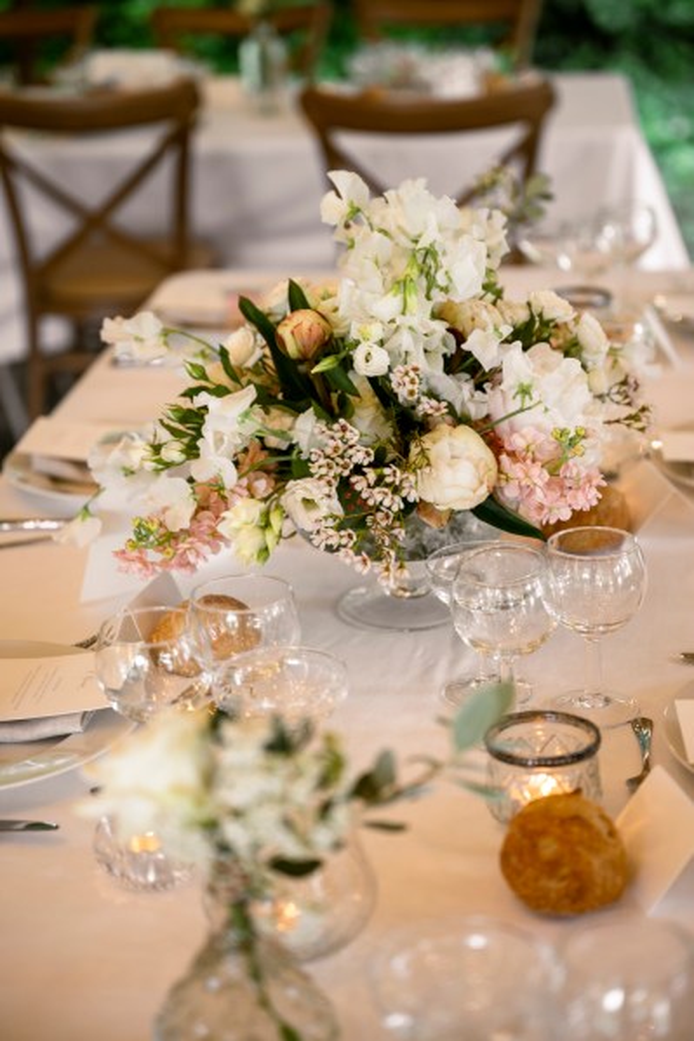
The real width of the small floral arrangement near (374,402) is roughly 0.41m.
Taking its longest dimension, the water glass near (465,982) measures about 0.10m.
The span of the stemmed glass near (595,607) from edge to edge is 0.07m.
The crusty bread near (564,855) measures 0.08m across.
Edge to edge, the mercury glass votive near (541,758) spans 0.07m.
